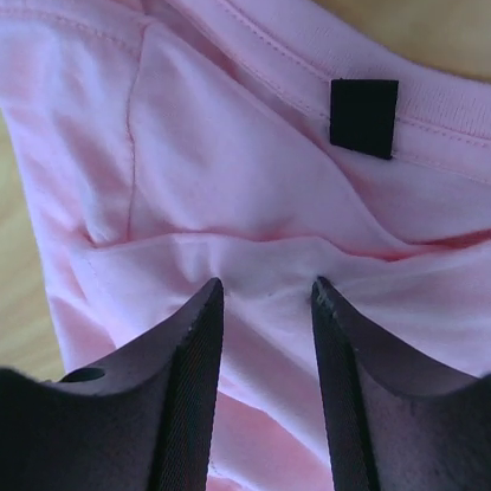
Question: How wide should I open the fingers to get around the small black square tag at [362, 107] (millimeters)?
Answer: 16 millimeters

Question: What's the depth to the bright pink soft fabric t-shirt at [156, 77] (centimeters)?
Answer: 12.6 centimeters

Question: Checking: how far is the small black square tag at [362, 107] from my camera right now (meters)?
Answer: 0.113 meters

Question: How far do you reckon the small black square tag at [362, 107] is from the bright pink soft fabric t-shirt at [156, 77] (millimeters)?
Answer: 57 millimeters

